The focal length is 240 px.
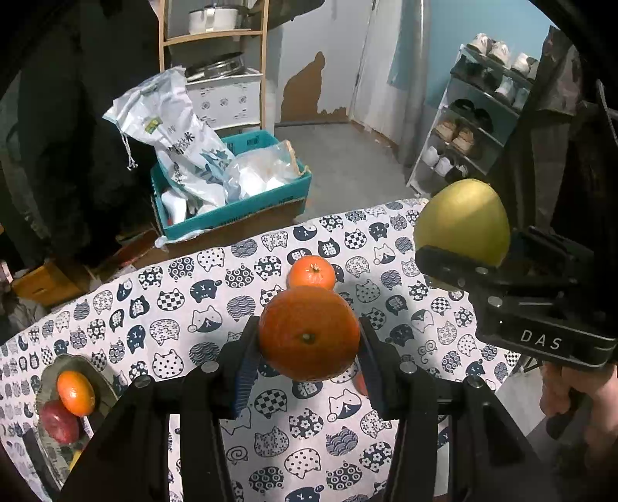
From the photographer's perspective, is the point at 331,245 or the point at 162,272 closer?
the point at 162,272

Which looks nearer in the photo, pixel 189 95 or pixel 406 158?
pixel 189 95

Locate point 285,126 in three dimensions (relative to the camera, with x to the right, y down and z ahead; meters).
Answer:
(-0.157, -0.946, 1.485)

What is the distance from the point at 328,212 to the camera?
998 mm

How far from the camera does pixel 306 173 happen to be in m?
0.53

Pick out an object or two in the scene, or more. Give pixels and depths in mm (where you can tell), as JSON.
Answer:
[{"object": "cat-print tablecloth", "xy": [185, 309], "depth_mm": 289}, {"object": "shoe rack", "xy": [471, 128], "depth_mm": 744}, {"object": "red apple", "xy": [60, 423]}, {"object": "teal crate", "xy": [240, 210], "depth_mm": 469}, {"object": "small tangerine", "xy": [312, 272], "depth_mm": 306}, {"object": "glass bowl", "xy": [98, 380]}]

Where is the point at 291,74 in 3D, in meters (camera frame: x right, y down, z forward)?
(-0.101, -1.197, 1.178)

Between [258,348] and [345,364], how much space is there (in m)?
0.04

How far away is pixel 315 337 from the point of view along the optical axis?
0.09m

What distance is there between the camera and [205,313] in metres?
0.29

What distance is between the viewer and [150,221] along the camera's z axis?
613mm

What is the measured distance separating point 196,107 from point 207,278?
49.8 cm

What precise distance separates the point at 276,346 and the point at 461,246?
11.6 centimetres

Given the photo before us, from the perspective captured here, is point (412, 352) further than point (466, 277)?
Yes

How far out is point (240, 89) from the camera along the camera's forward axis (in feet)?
1.68

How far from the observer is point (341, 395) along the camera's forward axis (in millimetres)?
265

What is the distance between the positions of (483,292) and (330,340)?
0.237 ft

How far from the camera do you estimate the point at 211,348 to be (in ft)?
0.88
